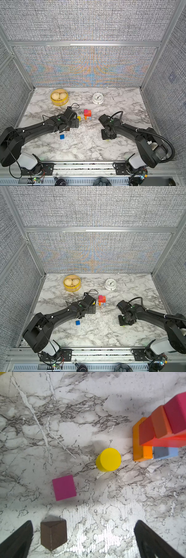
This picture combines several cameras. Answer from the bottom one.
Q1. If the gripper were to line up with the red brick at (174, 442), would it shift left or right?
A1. Right

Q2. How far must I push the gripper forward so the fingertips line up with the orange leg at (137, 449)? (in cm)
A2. 10 centimeters

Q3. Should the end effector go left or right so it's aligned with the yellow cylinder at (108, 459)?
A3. Right

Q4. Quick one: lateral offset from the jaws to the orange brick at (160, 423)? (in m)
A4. Right: 0.08 meters

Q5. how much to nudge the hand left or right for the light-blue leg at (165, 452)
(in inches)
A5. Right: 5 inches

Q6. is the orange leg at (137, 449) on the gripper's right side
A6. Yes

